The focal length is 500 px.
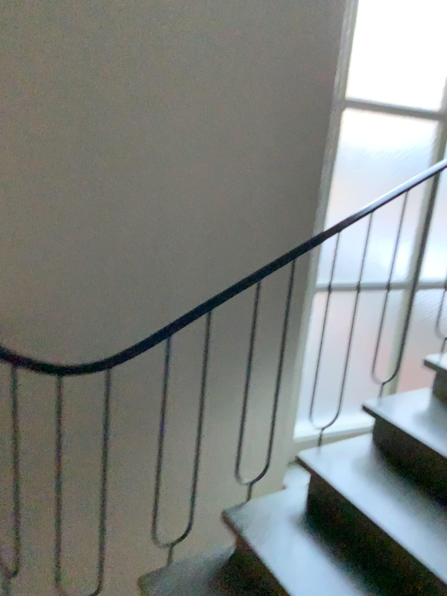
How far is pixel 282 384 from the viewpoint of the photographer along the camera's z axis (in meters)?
2.22

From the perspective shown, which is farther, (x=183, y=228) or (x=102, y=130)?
(x=183, y=228)

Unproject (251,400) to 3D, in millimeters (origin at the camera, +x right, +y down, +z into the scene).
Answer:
(125, 473, 2164)

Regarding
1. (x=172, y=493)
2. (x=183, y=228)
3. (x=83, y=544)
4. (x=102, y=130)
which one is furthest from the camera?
(x=172, y=493)

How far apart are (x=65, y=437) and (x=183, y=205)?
0.98 meters

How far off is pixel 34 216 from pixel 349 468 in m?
1.47

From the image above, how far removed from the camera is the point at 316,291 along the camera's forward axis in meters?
1.87

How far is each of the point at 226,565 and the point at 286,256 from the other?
111 cm

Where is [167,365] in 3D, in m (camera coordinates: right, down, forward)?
(-0.22, 0.29, 1.97)

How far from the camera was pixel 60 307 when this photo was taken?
68.3 inches

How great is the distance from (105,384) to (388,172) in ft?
5.36

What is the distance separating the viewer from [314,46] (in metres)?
1.82

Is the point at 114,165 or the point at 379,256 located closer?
the point at 114,165

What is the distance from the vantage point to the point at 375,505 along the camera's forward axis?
5.59 feet

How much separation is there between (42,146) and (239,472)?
159 cm

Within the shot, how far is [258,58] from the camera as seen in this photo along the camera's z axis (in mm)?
1758

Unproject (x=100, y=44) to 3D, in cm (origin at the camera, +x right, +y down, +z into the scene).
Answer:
(-38, -77, 156)

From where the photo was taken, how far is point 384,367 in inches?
109

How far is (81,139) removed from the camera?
1.61 m

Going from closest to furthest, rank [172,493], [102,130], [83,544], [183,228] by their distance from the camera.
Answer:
[102,130], [183,228], [83,544], [172,493]

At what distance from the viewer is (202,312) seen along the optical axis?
6.22 ft

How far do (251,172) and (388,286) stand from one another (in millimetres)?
692

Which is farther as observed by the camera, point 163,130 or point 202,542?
point 202,542
